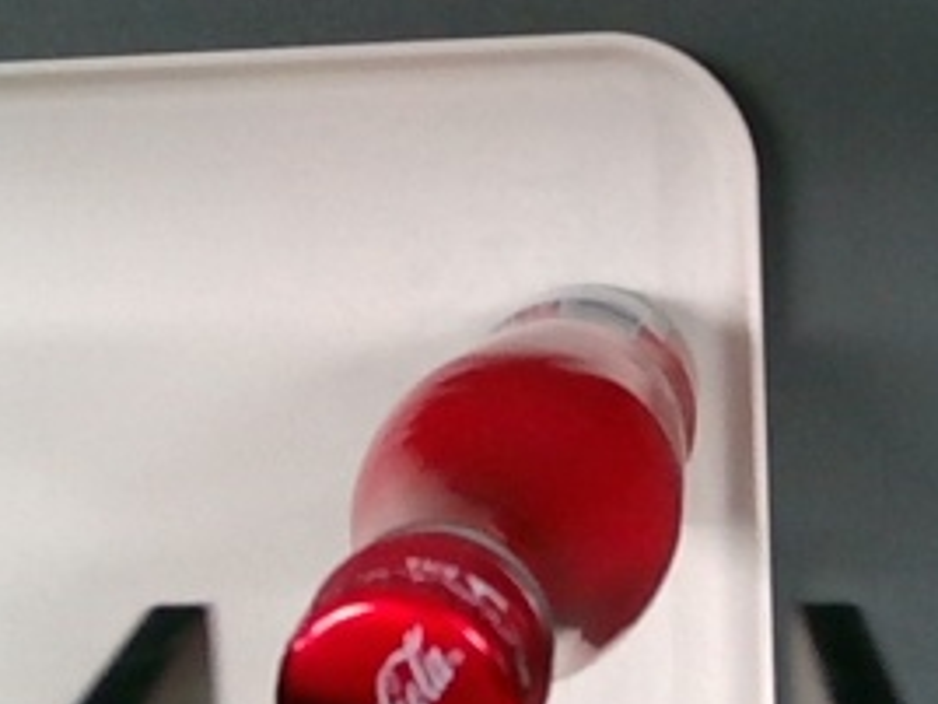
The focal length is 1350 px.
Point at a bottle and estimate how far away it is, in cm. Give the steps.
Location: (523, 474)
Endpoints: (369, 449), (600, 648)
Size in the image = sqrt((600 - 369)^2 + (648 - 449)^2) = 305 px
Actual size: about 4.5 cm
Distance = focal length * actual size / size in the image = 1350 * 4.5 / 305 = 19.9 cm
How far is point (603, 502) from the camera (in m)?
0.195
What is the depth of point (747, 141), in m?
0.318
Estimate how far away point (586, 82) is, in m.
0.326
